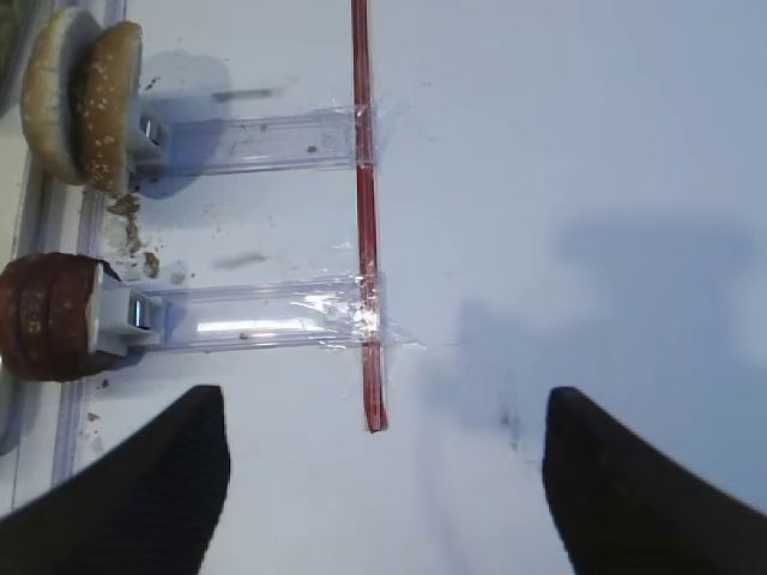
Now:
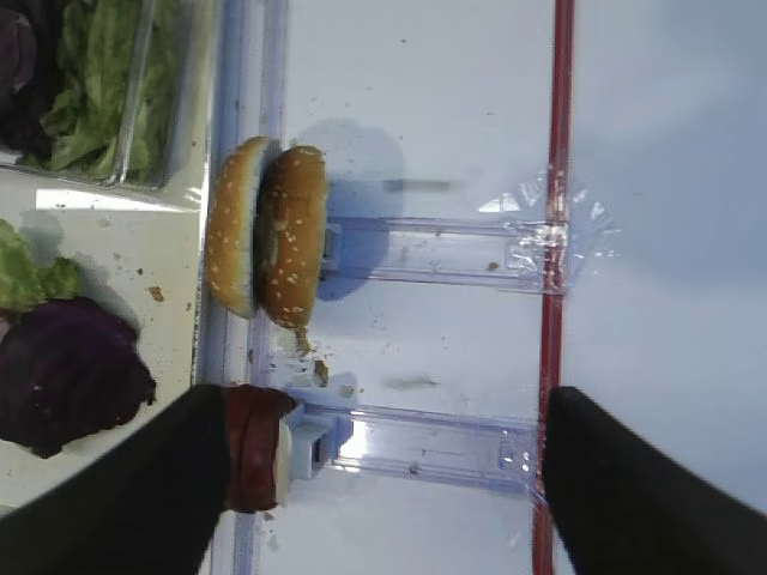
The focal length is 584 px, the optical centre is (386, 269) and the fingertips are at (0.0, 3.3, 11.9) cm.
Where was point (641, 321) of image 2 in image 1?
[441, 180]
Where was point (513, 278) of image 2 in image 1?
[330, 157]
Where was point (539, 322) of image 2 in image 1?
[355, 192]
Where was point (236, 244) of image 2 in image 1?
[45, 65]
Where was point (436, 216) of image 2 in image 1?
[260, 115]
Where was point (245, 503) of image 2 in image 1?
[54, 353]
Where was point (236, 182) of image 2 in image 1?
[52, 21]
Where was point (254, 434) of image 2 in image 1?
[66, 279]
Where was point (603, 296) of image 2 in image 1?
[407, 164]
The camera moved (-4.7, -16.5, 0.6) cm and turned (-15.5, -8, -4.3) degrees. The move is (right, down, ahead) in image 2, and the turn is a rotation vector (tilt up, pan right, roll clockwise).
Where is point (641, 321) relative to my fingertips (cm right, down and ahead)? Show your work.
Same point in image 1: (441, 180)
Lens distortion: small
Corrected for the turn = (441, 180) rotated by (15.5, 8, 4.3) degrees = (547, 11)
Disparity in y = 11 − 321 = -310 px
Pixels from centre = 11 − 269 = -258 px
Depth = (focal length × move down − pixels from centre × move ahead) / disparity = (584 × (-16.5) − (-258) × 0.6) / (-310) = (-9636 − (-154.8)) / (-310) = -9481.2 / (-310) = 30.6 cm
Right of the camera = (x − centre x) × depth / focal length = (641 − 386) × 30.6 / 584 = 13.4 cm
Down from the camera = (y − centre y) × depth / focal length = (321 − 269) × 30.6 / 584 = 2.7 cm
Offset = (right, down, depth) − fingertips = (13.4, 2.7, 30.6) − (0.0, 3.3, 11.9) = (13.4, -0.6, 18.7) cm
Would the fingertips close on that exact spot? no
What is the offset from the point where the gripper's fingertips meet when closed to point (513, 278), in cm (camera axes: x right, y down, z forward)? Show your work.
Same point in image 1: (330, 157)
Lens distortion: small
Corrected for the turn = (330, 157) rotated by (15.5, 8, 4.3) degrees = (426, -21)
Disparity in y = -21 − 278 = -299 px
Pixels from centre = -21 − 269 = -290 px
Depth = (focal length × move down − pixels from centre × move ahead) / disparity = (584 × (-16.5) − (-290) × 0.6) / (-299) = (-9636 − (-174)) / (-299) = -9462 / (-299) = 31.6 cm
Right of the camera = (x − centre x) × depth / focal length = (513 − 386) × 31.6 / 584 = 6.9 cm
Down from the camera = (y − centre y) × depth / focal length = (278 − 269) × 31.6 / 584 = 0.5 cm
Offset = (right, down, depth) − fingertips = (6.9, 0.5, 31.6) − (0.0, 3.3, 11.9) = (6.9, -2.8, 19.7) cm
Would the fingertips close on that exact spot? no
